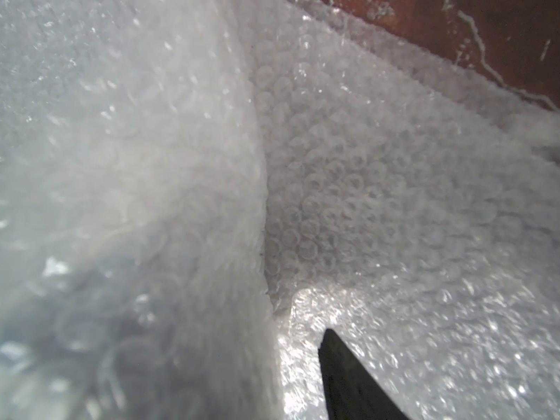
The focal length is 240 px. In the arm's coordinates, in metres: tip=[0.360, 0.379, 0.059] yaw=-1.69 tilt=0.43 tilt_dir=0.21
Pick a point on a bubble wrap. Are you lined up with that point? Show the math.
Bubble wrap: at (438, 258)
Going straight down, the gripper lands at: (262, 296)
Gap right in the picture ≈ 0.091 m
Gap up in the picture ≈ 0.025 m
Picture right, in the arm's axes = (cos(yaw), sin(yaw)) = (cos(-1.69), sin(-1.69)) = (-0.119, -0.993)
Picture up, in the arm's axes = (-sin(yaw), cos(yaw)) = (0.993, -0.119)
Move = gap right * picture right + gap up * picture up = 0.091 * (-0.119, -0.993) + 0.025 * (0.993, -0.119) = (0.014, -0.093) m
Target = tip + move = (0.360, 0.379) + (0.014, -0.093) = (0.374, 0.286) m
Length of the move = sqrt(0.014^2 + (-0.093)^2) = 0.094 m
Lined up (within 0.02 m)? 0.094 >= 0.02, so no
